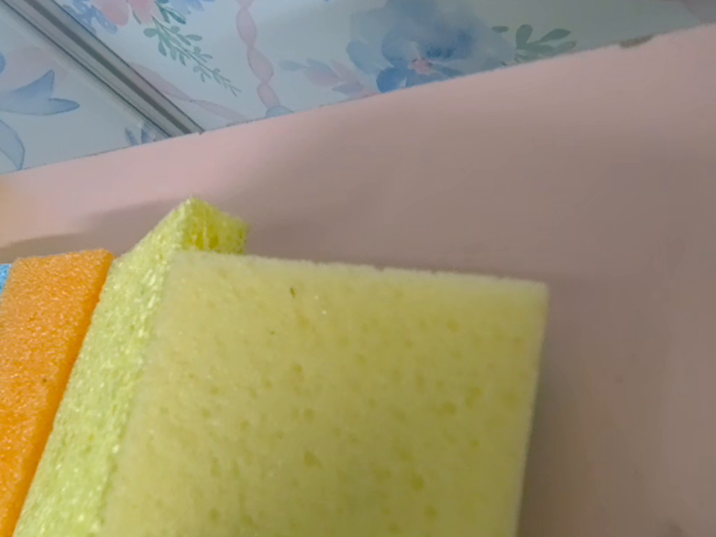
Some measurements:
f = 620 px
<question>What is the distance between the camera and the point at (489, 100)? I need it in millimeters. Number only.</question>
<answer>152</answer>
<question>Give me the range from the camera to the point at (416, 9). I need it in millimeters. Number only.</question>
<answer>551</answer>
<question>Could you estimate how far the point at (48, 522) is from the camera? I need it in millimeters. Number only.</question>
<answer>144</answer>
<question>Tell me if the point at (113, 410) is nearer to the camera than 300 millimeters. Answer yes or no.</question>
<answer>yes</answer>
